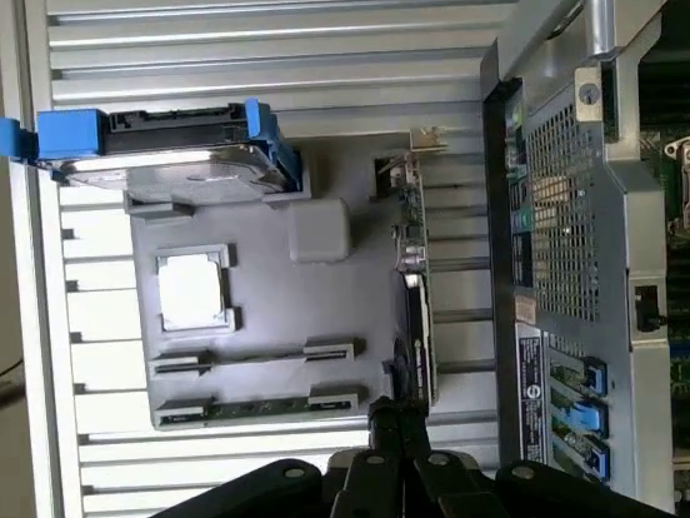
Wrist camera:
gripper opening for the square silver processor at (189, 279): 4.6 cm
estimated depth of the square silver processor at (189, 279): 35.2 cm
